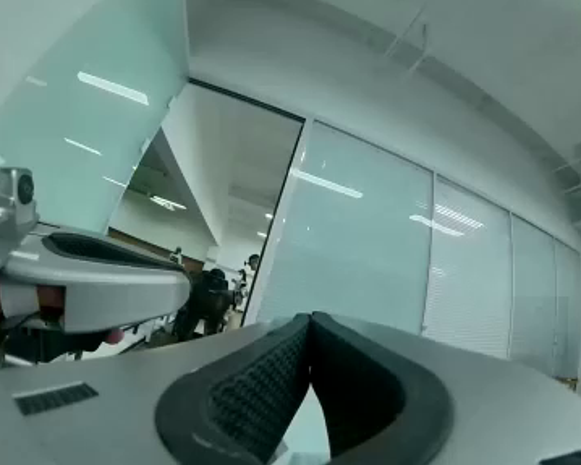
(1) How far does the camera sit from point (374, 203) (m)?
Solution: ~1.46 meters
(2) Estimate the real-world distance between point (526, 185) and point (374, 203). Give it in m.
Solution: ~1.66 meters
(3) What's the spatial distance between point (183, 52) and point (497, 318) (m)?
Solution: ~2.84 meters
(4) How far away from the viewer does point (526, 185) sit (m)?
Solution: ~1.65 meters
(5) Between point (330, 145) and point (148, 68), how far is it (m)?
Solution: ~1.14 meters
